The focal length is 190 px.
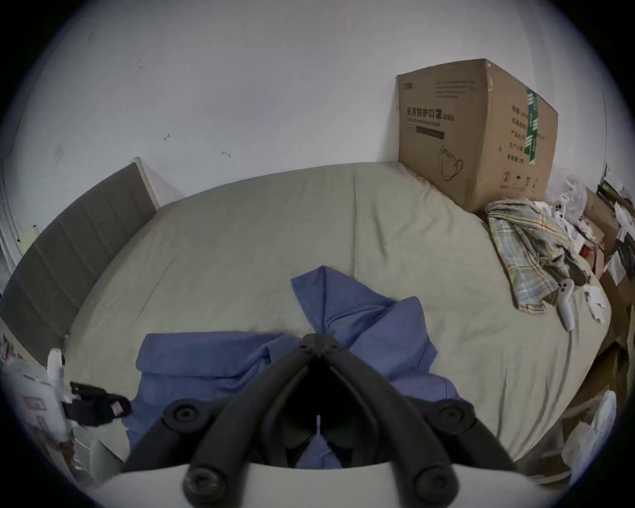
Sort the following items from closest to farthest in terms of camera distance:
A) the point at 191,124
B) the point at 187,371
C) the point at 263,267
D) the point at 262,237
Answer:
the point at 187,371 → the point at 263,267 → the point at 262,237 → the point at 191,124

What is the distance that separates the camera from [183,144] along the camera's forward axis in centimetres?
77.7

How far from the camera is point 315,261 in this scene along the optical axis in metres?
0.386

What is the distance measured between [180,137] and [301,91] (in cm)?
67.7

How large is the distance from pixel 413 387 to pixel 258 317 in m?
0.252

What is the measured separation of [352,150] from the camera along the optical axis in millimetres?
910

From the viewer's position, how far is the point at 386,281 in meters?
0.325

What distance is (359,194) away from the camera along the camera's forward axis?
0.607 meters

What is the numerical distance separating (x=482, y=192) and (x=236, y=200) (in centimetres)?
89.2

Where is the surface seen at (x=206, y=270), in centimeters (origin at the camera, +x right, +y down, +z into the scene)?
(-26.0, 3.8, 40.5)

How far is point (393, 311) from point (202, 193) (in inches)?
42.96

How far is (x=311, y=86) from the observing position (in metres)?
0.684

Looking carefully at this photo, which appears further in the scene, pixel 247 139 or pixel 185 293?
pixel 247 139

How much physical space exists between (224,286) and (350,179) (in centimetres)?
61.3

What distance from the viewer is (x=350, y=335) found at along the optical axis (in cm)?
24.5

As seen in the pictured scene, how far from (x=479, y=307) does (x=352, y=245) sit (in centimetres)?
28.5

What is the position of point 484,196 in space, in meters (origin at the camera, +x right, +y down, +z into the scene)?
(0.537, -0.188, 0.447)

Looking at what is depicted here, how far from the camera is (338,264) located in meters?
0.372

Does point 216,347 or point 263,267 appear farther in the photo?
point 263,267

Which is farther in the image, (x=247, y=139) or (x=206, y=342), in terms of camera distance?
(x=247, y=139)

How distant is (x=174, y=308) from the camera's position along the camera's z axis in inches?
12.79

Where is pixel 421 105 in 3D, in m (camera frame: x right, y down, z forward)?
(0.436, -0.628, 0.573)

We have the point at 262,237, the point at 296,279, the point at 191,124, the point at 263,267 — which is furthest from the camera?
the point at 191,124
